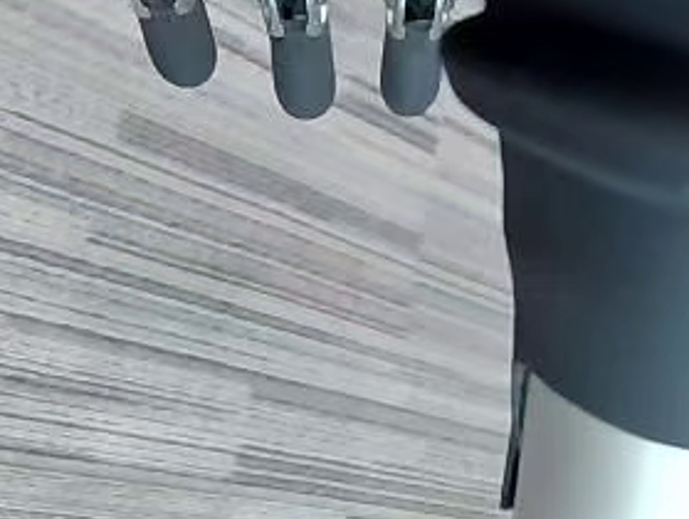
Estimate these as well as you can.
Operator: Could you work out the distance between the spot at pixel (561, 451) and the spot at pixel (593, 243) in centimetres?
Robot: 3.0
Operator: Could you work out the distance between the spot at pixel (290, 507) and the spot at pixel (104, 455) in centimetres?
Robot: 17.9
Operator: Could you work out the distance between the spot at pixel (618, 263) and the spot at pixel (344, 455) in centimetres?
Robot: 72.5
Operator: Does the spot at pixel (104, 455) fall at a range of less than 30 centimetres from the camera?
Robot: No.
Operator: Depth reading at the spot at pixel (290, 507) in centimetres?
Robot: 73.2
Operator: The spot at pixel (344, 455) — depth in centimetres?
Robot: 76.4
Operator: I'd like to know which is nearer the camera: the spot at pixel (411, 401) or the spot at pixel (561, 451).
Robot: spot at pixel (561, 451)
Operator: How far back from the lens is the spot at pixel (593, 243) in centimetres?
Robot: 6.7
